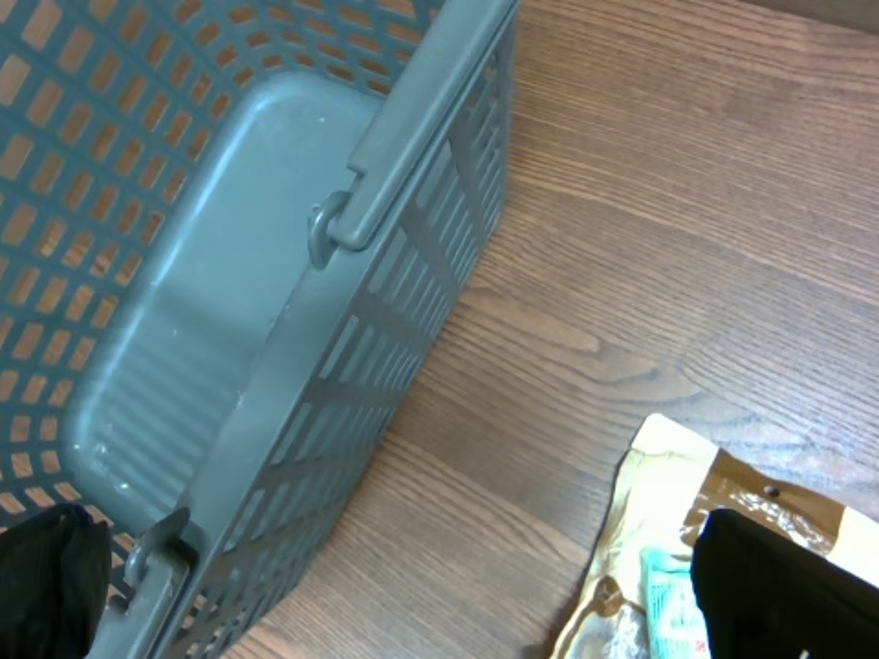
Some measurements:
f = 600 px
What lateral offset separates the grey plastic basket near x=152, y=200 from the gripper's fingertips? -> Left: 17.2 cm
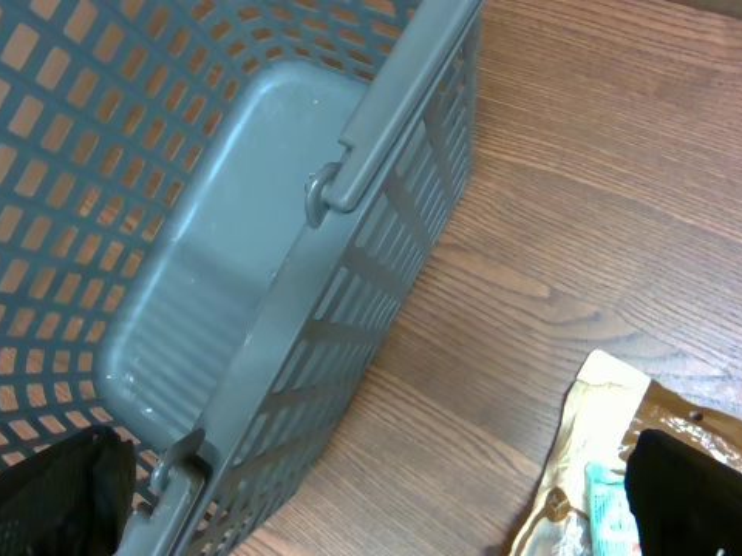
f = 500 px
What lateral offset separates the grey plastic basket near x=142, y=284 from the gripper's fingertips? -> Left: 20.8 cm
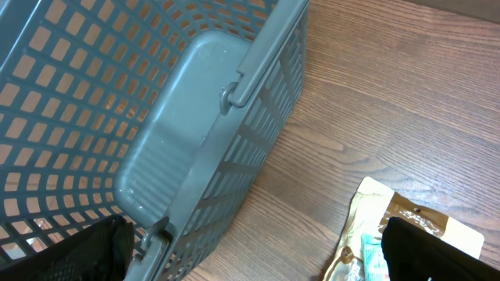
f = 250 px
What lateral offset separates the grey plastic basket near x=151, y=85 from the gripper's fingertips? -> Left: 17.1 cm
